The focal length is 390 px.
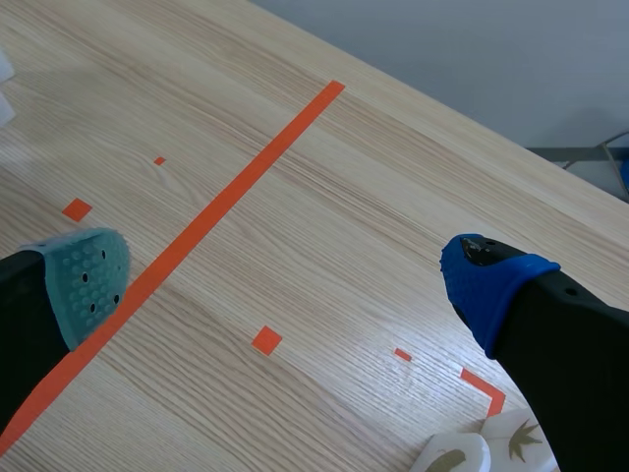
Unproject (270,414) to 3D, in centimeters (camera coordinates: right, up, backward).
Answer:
(-3.9, -14.1, -29.9)

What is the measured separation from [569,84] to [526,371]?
1394 mm

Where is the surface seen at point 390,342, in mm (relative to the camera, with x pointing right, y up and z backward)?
(63, -96, -343)

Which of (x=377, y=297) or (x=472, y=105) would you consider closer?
(x=377, y=297)

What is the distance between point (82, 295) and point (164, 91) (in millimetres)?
416

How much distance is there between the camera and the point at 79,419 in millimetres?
276

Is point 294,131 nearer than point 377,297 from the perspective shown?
No

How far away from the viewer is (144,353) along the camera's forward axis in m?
0.305

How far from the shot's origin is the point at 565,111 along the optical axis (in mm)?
1270

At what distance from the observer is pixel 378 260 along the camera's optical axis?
1.253 feet

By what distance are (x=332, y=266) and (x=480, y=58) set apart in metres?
0.995

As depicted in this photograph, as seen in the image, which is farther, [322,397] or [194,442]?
[322,397]

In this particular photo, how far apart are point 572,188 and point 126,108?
21.32 inches

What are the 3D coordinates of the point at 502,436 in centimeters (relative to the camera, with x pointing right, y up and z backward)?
(13.7, -15.1, -28.5)

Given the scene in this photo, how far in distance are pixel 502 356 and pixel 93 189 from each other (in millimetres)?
387

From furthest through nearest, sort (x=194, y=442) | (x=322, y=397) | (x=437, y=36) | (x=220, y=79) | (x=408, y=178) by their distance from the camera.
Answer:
(x=437, y=36), (x=220, y=79), (x=408, y=178), (x=322, y=397), (x=194, y=442)

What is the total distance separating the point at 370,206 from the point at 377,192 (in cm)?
2.3

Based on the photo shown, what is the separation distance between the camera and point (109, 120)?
16.19 inches

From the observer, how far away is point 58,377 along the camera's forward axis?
286mm

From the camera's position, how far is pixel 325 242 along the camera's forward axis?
38.2 centimetres

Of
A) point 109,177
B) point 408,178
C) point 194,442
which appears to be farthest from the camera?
point 408,178

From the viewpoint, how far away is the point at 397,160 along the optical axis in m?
0.450

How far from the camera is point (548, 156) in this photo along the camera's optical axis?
144.6 centimetres
